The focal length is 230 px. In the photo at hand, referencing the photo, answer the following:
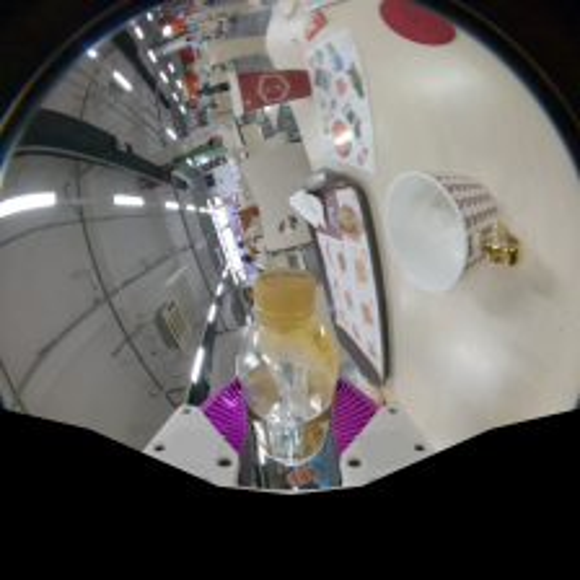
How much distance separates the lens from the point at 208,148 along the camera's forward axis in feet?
17.176

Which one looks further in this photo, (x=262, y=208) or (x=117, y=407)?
(x=117, y=407)

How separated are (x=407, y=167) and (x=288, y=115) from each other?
2.728m

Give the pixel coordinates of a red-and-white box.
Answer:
(278, 91)

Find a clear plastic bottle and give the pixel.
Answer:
(291, 350)

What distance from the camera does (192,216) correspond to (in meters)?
7.151

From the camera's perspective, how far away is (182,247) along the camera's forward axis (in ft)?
21.639

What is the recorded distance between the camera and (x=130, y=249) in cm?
398.3

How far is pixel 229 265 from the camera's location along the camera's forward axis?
7822mm

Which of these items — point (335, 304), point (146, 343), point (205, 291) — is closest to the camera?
point (335, 304)

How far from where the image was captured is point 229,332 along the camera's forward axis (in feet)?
24.124

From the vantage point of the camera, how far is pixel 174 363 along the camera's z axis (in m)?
4.633

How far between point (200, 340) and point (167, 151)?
5.639 meters

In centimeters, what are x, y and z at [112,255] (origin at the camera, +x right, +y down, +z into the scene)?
(-348.3, -65.7, 332.2)

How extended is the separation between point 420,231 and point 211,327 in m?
6.367

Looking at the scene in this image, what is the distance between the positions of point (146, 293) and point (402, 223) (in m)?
5.356

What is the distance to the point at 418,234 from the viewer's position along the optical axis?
0.507ft

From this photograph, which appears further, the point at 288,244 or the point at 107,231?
the point at 107,231

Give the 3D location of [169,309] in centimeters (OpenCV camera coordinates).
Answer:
(-239.9, 40.6, 398.9)

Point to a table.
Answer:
(480, 117)

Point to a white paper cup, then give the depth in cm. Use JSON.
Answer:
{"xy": [441, 223], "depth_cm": 14.9}
